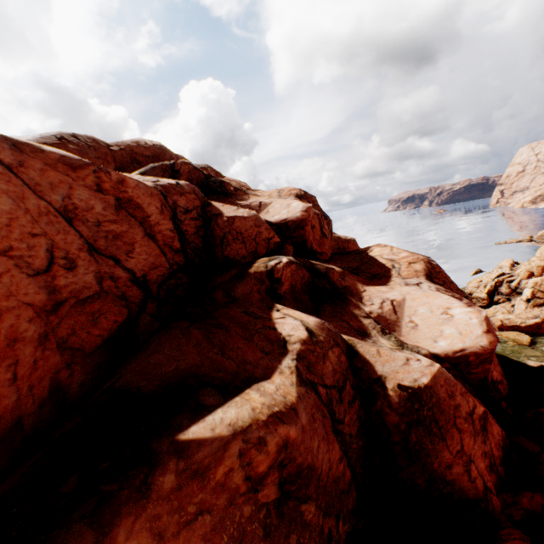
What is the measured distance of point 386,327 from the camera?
56.5ft

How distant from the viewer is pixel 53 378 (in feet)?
31.8

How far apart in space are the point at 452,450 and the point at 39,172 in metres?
22.5

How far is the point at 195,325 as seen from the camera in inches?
515

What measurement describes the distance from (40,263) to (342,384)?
13713mm

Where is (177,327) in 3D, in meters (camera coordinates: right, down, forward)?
(-4.59, 2.69, 13.16)

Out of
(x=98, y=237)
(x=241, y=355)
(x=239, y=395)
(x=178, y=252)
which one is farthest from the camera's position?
(x=178, y=252)

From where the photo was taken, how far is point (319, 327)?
13516 millimetres

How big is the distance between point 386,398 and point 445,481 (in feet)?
12.7

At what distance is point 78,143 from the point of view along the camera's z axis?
2414cm

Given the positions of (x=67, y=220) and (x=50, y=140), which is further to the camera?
(x=50, y=140)

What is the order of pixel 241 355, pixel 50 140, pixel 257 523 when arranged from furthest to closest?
pixel 50 140
pixel 241 355
pixel 257 523

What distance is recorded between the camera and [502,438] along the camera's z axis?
48.0 feet

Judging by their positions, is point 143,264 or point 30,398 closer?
point 30,398

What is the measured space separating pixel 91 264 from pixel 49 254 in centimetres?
196

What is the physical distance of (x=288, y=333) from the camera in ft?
41.7

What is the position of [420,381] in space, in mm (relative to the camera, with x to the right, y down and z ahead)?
(6778, 4991, 12430)

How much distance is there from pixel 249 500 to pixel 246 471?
75 centimetres

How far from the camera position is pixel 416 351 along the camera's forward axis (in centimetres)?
1516

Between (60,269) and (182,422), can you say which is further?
(60,269)

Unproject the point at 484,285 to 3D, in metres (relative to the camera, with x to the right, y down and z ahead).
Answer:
(35.20, 2.18, 44.97)

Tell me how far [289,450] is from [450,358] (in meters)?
12.3

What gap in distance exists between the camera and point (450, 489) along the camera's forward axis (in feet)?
37.3
